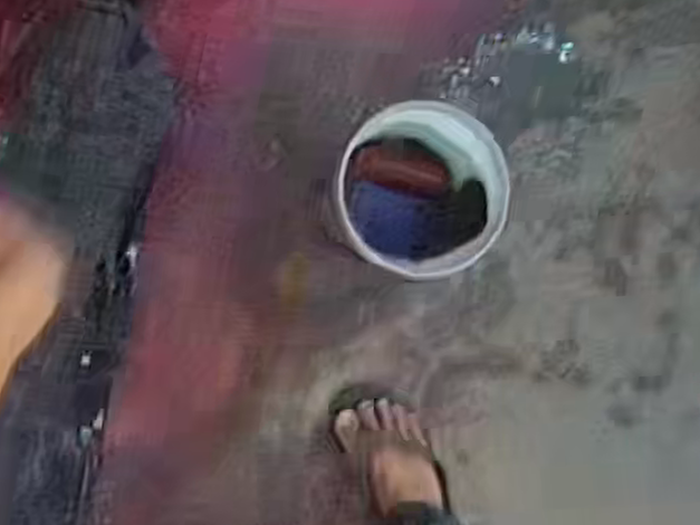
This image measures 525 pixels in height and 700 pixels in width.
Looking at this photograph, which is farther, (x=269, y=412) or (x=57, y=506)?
(x=269, y=412)

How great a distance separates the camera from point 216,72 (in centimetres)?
112.0

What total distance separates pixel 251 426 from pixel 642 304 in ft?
1.802

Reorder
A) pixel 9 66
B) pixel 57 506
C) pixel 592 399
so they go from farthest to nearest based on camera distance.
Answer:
pixel 592 399, pixel 57 506, pixel 9 66

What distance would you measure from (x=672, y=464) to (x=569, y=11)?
2.138 ft

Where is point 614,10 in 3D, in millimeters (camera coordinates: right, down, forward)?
(341, -324, 1078)

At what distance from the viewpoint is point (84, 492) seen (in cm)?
98.3

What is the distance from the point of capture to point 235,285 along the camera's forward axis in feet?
3.636

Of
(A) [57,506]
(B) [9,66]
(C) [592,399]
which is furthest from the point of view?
(C) [592,399]

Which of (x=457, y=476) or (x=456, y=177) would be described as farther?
(x=457, y=476)

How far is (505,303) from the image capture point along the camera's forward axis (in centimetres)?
109.3

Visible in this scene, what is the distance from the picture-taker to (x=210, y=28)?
1114 millimetres

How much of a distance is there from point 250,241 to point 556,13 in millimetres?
500

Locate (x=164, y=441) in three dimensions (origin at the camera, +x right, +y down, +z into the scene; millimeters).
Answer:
(-242, 233, 1097)

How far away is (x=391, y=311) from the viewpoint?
3.422 feet

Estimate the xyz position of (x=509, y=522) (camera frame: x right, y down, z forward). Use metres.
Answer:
(0.207, 0.337, 1.105)

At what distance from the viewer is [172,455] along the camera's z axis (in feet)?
3.589

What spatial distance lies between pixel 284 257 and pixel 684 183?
1.715 feet

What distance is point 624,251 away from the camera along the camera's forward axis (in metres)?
1.152

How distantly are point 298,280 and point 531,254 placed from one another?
313 millimetres

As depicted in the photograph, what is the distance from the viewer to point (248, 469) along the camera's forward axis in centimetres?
107.2

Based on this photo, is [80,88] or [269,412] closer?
[80,88]

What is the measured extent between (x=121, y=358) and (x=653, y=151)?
716 mm
